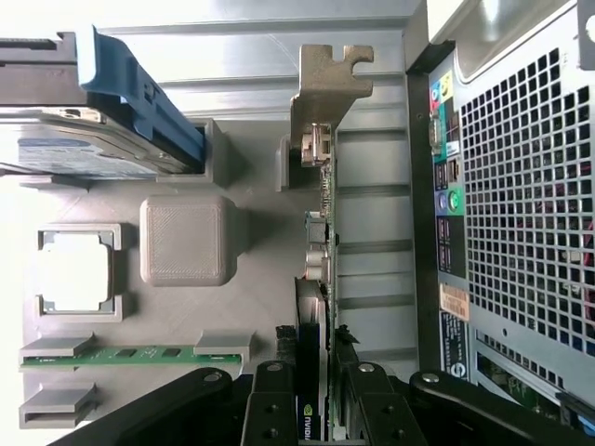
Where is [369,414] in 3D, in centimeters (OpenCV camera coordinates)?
(1.6, 4.2, 8.1)

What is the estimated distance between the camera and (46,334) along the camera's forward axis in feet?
0.813

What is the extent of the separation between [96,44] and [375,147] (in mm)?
200

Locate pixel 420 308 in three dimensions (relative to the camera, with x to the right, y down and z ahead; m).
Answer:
(0.085, 0.055, 0.249)

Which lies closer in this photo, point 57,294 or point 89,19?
point 57,294

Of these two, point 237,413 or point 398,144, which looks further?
point 398,144

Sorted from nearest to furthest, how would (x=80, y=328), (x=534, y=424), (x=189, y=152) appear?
1. (x=534, y=424)
2. (x=189, y=152)
3. (x=80, y=328)

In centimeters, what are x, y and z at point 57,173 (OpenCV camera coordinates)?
(-14.1, -3.2, 21.3)

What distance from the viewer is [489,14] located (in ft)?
0.641

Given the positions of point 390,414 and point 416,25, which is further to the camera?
point 416,25

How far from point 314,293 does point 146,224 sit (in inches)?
2.78

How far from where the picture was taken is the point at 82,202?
0.247 meters

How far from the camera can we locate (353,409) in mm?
92

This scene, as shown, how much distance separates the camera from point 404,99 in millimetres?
259

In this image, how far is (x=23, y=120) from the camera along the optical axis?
108mm

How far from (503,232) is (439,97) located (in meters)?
0.103

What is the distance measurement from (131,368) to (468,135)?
26.0 centimetres

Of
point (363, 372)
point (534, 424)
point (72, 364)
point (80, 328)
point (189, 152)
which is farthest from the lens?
point (80, 328)

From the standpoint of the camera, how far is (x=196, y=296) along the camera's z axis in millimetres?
253

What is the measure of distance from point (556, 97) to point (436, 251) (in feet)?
0.423

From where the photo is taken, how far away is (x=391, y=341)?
26.3 centimetres

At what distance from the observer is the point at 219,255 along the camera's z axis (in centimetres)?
11.5

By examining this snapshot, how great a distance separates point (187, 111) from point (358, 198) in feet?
0.445
